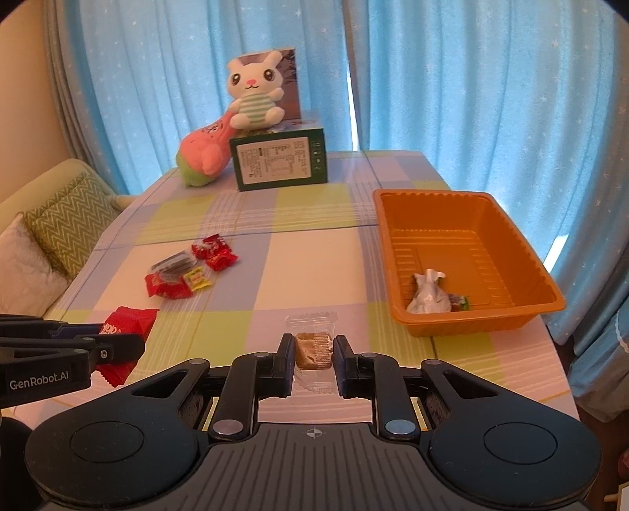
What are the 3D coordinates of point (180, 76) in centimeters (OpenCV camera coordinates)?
(-46.7, -69.3, 79.9)

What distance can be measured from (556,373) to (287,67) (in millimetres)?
757

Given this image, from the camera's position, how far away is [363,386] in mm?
92

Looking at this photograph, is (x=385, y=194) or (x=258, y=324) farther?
(x=385, y=194)

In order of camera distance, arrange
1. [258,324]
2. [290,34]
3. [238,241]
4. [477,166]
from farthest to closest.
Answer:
[477,166] > [290,34] > [238,241] > [258,324]

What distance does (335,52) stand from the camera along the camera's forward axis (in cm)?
63.5

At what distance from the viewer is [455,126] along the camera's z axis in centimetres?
72.6

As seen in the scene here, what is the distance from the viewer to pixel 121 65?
0.836 meters

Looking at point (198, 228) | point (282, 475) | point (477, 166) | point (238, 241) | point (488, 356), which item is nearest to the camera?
point (282, 475)

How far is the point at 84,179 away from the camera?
39.65 inches

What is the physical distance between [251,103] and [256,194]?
0.670 ft

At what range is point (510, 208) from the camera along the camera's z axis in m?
0.818

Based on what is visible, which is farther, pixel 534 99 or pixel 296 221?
pixel 534 99

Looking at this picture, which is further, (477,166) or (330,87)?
(477,166)

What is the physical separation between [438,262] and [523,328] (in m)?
0.162

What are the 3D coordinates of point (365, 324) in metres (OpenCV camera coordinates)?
(0.063, 0.062, 0.344)

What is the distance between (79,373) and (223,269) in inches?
13.66

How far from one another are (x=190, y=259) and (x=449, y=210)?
43.4cm

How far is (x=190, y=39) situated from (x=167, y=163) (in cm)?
57.9

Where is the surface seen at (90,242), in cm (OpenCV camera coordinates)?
(-96.0, -12.8, 100.7)

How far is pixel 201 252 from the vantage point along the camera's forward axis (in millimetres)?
456

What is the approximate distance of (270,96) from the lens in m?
0.545

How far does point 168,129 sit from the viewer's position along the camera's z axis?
39.46 inches
